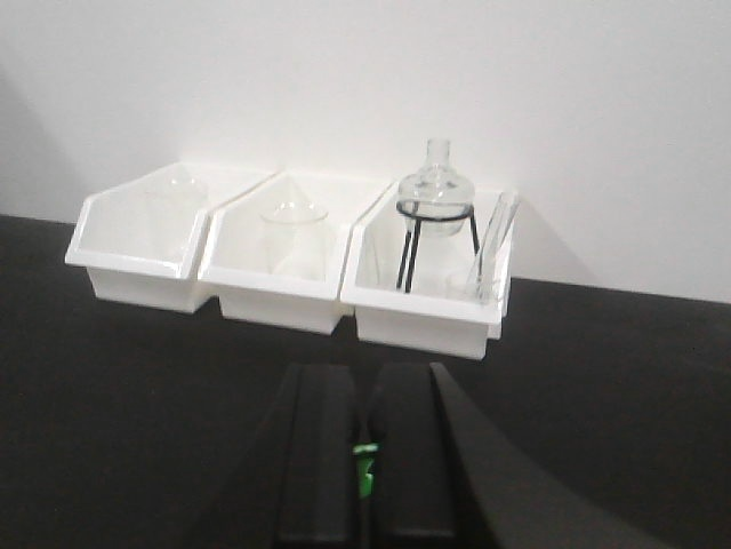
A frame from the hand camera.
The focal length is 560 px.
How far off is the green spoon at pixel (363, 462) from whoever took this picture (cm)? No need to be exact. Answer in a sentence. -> The camera is separated from the green spoon at pixel (363, 462) by 9 cm.
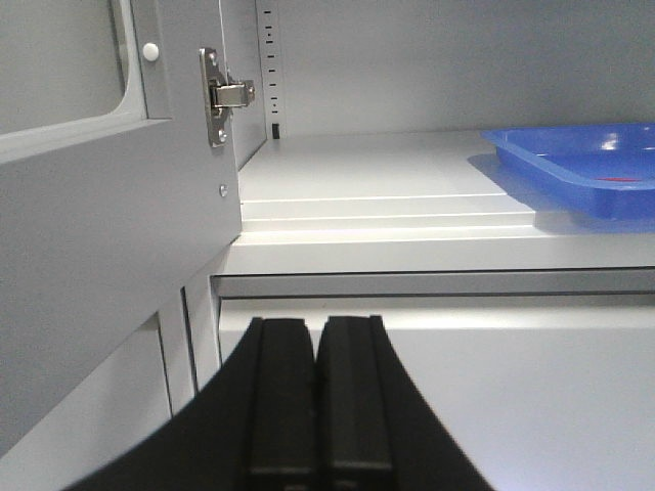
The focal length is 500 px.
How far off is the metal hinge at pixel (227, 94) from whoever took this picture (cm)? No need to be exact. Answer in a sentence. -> The camera is separated from the metal hinge at pixel (227, 94) by 32 cm.
